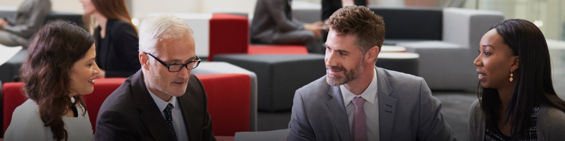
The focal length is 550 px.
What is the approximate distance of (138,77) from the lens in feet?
6.29

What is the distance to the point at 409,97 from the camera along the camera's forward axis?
210cm

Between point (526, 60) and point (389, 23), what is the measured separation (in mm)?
4614

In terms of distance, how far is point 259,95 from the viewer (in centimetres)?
453

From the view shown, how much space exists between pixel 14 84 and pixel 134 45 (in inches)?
33.3

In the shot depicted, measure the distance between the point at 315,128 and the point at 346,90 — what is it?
0.62 feet

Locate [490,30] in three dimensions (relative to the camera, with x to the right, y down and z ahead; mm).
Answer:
(795, -154, 2104)

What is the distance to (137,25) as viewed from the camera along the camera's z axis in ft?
27.6

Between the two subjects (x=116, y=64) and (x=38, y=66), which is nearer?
(x=38, y=66)

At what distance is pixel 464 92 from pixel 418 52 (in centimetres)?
63

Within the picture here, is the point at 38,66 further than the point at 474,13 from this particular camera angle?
No

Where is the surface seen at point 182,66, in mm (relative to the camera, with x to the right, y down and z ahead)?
(-338, -13, 1853)

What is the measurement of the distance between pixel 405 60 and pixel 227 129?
2251mm

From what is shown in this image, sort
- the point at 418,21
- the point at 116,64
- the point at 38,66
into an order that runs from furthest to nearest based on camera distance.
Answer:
the point at 418,21, the point at 116,64, the point at 38,66

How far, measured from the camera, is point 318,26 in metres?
6.04

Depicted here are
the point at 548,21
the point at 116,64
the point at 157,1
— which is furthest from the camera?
the point at 157,1

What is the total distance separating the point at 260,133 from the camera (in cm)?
185

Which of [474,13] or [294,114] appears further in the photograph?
[474,13]

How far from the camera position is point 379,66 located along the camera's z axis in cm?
465

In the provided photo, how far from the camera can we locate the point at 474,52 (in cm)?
550

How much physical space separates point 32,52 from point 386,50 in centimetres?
368

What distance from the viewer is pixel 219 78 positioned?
2.85m

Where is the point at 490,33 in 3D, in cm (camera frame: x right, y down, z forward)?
(78, -14, 206)
